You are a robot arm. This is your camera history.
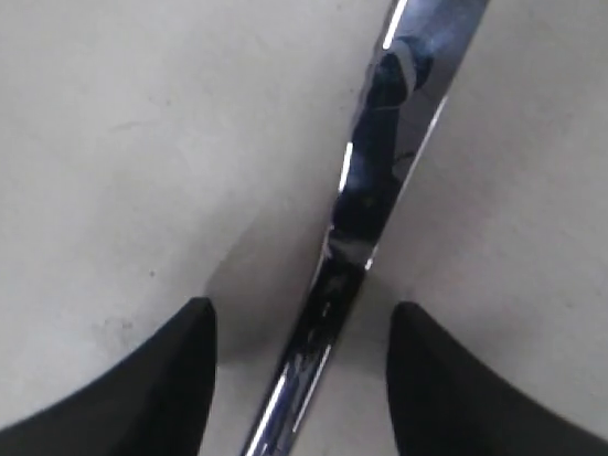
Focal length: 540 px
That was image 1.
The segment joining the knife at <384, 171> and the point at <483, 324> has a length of 0.04 meters.
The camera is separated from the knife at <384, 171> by 0.11 meters.
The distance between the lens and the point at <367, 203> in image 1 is 0.12 meters.
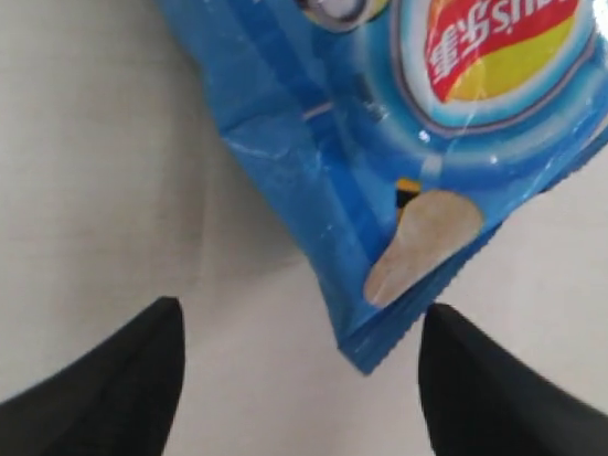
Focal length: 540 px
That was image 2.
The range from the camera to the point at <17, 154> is 0.12 meters.
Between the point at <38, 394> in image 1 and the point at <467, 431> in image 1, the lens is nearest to the point at <467, 431> in image 1.
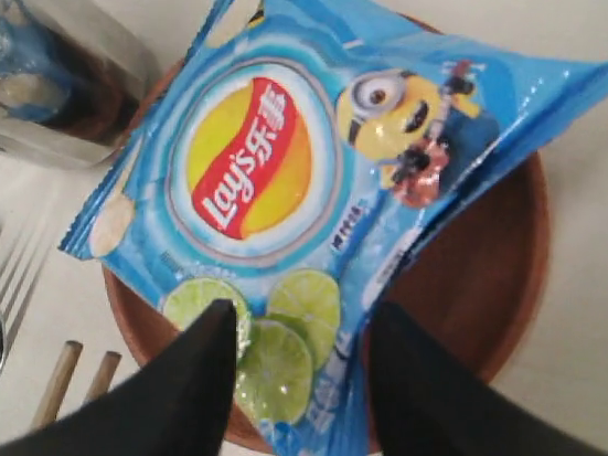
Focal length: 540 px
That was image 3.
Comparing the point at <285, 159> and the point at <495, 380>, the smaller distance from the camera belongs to the point at <285, 159>.
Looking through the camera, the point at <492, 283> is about 0.17 meters away.
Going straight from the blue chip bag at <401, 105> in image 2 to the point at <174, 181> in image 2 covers 0.07 meters.
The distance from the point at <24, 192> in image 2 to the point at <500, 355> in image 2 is 0.11 meters.
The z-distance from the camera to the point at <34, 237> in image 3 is 0.23 meters.
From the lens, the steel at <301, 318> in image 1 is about 0.12 meters away.
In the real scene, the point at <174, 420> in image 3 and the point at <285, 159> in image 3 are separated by 0.08 meters, point to point.
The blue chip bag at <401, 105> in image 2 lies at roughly 0.10 meters from the camera.
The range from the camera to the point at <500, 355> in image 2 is 0.10 meters.
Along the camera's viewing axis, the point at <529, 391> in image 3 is 0.17 meters out.
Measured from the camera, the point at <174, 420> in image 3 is 0.07 meters away.
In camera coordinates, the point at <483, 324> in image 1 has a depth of 0.12 meters.
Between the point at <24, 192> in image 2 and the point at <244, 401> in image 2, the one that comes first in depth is the point at <24, 192> in image 2.
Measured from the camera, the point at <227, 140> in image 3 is 0.15 meters away.
